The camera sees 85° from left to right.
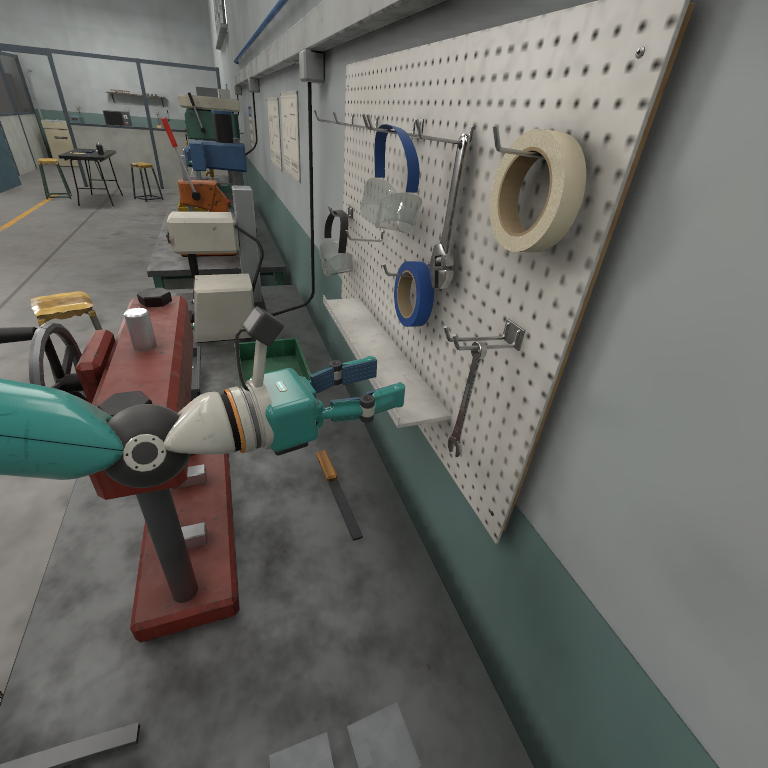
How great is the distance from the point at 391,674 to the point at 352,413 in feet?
1.64

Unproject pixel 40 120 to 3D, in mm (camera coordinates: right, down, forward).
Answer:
(-8312, -6376, 10044)

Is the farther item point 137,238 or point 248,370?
point 137,238

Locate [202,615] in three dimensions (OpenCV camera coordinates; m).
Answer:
(-0.298, 0.380, 0.681)

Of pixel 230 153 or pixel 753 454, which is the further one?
pixel 230 153

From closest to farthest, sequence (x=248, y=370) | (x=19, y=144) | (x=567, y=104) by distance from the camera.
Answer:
1. (x=567, y=104)
2. (x=248, y=370)
3. (x=19, y=144)

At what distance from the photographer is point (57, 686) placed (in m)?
0.61

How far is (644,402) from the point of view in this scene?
1.263 feet

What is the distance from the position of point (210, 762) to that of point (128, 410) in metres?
0.53

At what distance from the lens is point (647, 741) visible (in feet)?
1.40

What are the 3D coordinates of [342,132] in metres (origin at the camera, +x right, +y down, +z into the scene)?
(-0.115, -0.696, 1.149)

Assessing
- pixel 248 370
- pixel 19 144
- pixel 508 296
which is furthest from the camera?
pixel 19 144

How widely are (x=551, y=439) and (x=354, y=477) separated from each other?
0.60m

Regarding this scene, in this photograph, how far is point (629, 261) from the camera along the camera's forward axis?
0.38 meters

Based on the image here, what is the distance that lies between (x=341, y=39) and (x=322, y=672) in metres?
1.32

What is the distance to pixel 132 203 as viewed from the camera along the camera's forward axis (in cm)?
730.0

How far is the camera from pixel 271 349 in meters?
1.44

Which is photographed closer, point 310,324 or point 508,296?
point 508,296

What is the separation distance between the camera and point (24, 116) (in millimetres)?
9327

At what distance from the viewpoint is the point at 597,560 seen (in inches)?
18.25

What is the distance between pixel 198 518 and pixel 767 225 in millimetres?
907

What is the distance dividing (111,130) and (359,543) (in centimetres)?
1015.3

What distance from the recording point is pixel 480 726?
2.006ft
